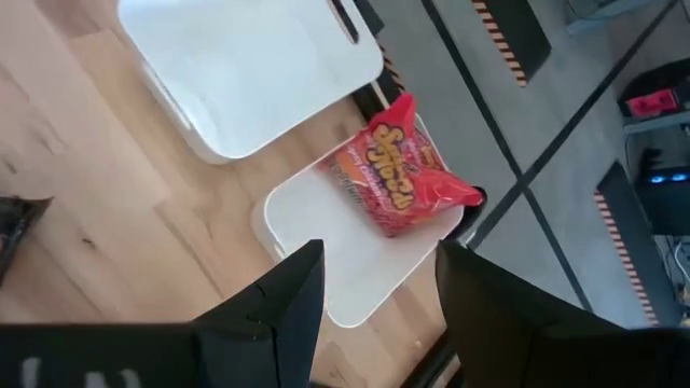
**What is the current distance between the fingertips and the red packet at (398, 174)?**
about 235 mm

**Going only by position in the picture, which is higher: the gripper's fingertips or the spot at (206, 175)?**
the spot at (206, 175)

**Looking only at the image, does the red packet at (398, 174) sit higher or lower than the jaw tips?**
higher

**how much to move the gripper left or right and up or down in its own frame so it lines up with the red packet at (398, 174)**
right: 34 mm; down: 43 mm

